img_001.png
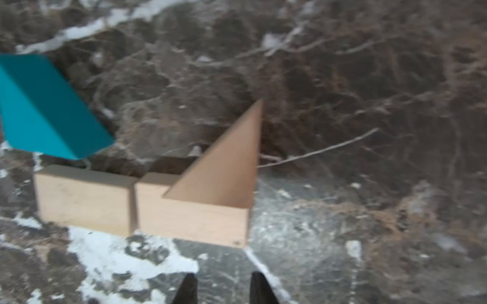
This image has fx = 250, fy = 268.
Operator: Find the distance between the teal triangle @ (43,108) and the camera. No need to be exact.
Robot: The teal triangle @ (43,108) is at a depth of 107 mm.
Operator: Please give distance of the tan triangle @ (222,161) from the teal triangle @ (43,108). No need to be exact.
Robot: Straight-line distance, the tan triangle @ (222,161) to the teal triangle @ (43,108): 87 mm.
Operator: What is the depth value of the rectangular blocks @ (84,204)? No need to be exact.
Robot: The distance between the lens and the rectangular blocks @ (84,204) is 134 mm.
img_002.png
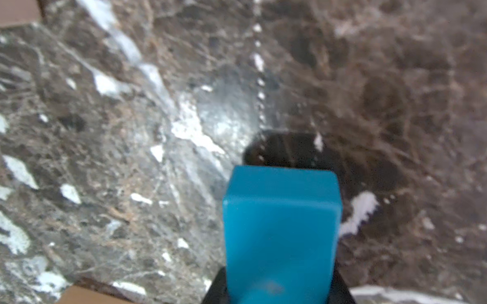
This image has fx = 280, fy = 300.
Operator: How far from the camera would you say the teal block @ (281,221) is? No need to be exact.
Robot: The image puts the teal block @ (281,221) at a depth of 71 mm.
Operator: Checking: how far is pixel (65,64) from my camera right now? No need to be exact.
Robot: The image puts pixel (65,64) at a depth of 88 mm.
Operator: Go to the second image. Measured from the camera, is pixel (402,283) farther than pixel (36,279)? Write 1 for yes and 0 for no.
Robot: 0
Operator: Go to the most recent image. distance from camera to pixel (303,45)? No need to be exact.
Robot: The camera depth at pixel (303,45) is 65 mm.
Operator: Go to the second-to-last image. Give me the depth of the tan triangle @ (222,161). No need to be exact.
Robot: The range from the camera to the tan triangle @ (222,161) is 101 mm.
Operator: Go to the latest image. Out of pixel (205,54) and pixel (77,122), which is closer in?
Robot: Between pixel (77,122) and pixel (205,54), the nearer to the camera turns out to be pixel (205,54).
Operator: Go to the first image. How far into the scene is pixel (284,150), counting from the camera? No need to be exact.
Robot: The z-distance from the camera to pixel (284,150) is 127 mm.
